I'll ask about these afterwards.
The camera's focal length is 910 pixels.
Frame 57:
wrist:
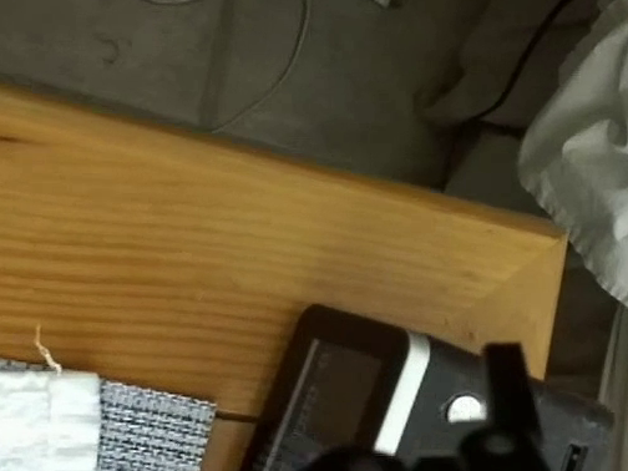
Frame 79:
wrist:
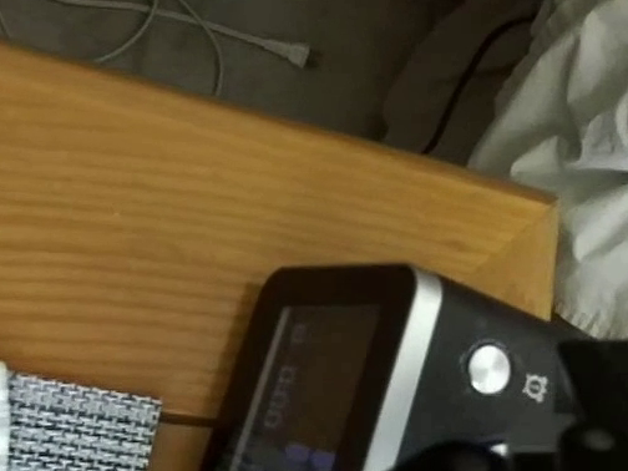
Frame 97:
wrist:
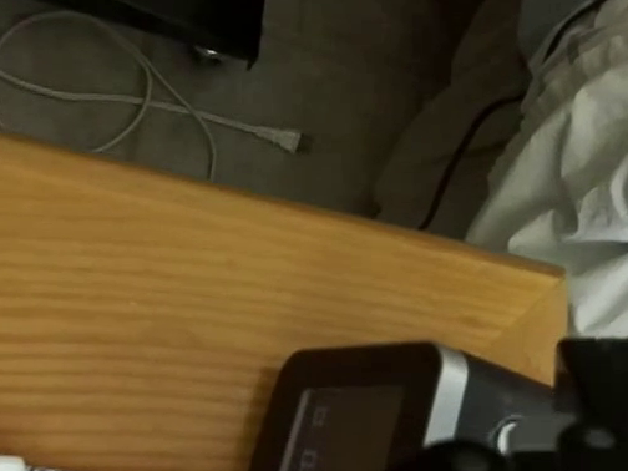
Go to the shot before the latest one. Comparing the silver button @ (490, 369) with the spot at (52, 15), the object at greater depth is the spot at (52, 15).
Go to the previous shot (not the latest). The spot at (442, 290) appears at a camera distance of 19 centimetres.
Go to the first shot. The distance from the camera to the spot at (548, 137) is 59 centimetres.
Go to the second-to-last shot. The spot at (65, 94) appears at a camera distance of 23 centimetres.
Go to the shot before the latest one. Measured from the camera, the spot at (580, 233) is 50 centimetres away.
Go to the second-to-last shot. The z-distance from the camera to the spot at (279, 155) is 25 centimetres.
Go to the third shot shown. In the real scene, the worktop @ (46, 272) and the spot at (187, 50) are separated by 77 centimetres, point to point.
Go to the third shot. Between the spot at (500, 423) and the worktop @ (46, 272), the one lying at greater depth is the worktop @ (46, 272).
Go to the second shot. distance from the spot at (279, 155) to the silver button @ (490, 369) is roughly 9 centimetres
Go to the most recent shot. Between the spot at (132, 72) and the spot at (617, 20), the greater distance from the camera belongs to the spot at (132, 72).
